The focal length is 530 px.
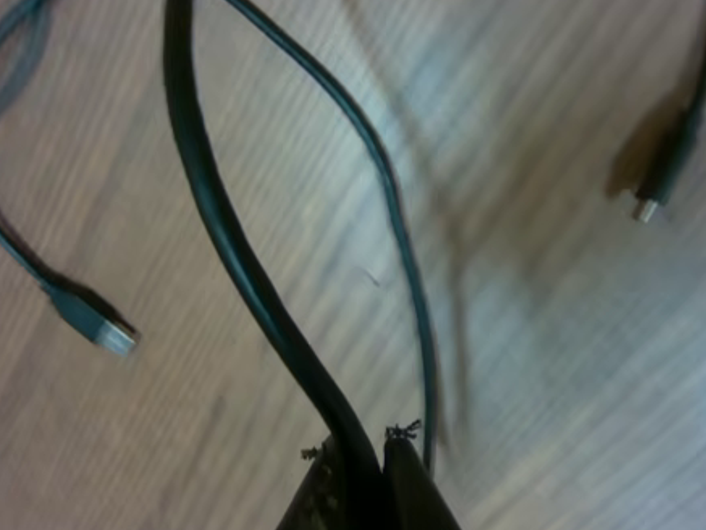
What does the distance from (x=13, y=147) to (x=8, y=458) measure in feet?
0.529

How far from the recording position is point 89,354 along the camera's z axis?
9.70 inches

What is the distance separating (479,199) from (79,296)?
0.587 ft

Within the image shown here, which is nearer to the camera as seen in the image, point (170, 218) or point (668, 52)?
point (668, 52)

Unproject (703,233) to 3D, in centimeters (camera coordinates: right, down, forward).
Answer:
(11.6, -1.0, 16.6)

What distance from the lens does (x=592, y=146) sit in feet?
0.553

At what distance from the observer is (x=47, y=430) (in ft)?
0.872

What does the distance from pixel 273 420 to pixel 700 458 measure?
16.8cm

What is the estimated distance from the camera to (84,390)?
0.253 metres

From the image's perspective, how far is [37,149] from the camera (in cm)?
22.5

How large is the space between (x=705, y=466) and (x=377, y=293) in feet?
0.452

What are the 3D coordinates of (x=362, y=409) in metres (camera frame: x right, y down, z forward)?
(0.004, 0.060, 0.216)

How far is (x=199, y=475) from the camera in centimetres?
24.8

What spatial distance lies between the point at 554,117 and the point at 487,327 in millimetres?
78

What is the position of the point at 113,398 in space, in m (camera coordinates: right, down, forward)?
(-0.111, 0.062, 0.249)

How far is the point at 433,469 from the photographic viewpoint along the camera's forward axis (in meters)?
0.215

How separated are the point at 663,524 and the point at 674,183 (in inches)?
5.20

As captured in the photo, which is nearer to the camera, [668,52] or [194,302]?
[668,52]

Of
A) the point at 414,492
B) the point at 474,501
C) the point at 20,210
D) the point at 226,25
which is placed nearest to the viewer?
the point at 414,492

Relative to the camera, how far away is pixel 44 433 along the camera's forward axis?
0.876 feet

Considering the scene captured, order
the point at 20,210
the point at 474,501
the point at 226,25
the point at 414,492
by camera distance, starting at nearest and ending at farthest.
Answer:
the point at 414,492 → the point at 226,25 → the point at 474,501 → the point at 20,210

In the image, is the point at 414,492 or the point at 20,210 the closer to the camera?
the point at 414,492

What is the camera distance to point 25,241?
0.784 feet
